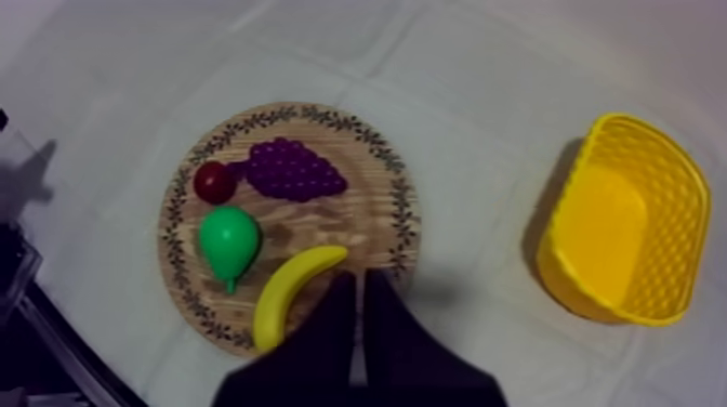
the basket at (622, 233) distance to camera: 460 millimetres
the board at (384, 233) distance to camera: 451 millimetres
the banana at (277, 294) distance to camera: 399 millimetres
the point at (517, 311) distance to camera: 434 millimetres
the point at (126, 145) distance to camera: 500 millimetres
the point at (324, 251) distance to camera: 423 millimetres
